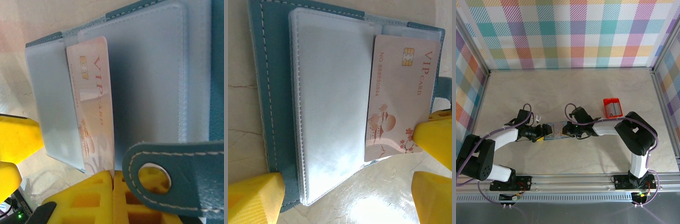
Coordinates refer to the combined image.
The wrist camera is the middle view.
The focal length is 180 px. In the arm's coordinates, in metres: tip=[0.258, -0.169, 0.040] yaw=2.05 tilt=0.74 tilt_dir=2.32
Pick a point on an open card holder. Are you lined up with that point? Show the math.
Open card holder: pixel (275, 93)
Going straight down, the gripper lands at: (329, 169)
Error right in the image ≈ -0.024 m
Error up in the image ≈ 0.046 m
Image right, in the arm's axes = (cos(yaw), sin(yaw)) = (cos(2.05), sin(2.05)) = (-0.461, 0.887)
Image up, in the arm's axes = (-sin(yaw), cos(yaw)) = (-0.887, -0.461)
Move = error right × image right + error up × image up = -0.024 × (-0.461, 0.887) + 0.046 × (-0.887, -0.461) = (-0.030, -0.042) m
New position = tip + move = (0.258, -0.169) + (-0.030, -0.042) = (0.228, -0.211) m
Length of the move = √((-0.030)² + (-0.042)²) = 0.052 m
Lined up (within 0.02 m)? 0.052 ≥ 0.02, so no
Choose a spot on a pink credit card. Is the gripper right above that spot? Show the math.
Pink credit card: pixel (399, 93)
Going straight down, the gripper lands at: (329, 169)
Error right in the image ≈ 0.054 m
Error up in the image ≈ 0.039 m
Image right, in the arm's axes = (cos(yaw), sin(yaw)) = (cos(2.05), sin(2.05)) = (-0.461, 0.887)
Image up, in the arm's axes = (-sin(yaw), cos(yaw)) = (-0.887, -0.461)
Move = error right × image right + error up × image up = 0.054 × (-0.461, 0.887) + 0.039 × (-0.887, -0.461) = (-0.059, 0.030) m
New position = tip + move = (0.258, -0.169) + (-0.059, 0.030) = (0.199, -0.139) m
Length of the move = √((-0.059)² + 0.030²) = 0.066 m
Lined up (within 0.02 m)? 0.066 ≥ 0.02, so no
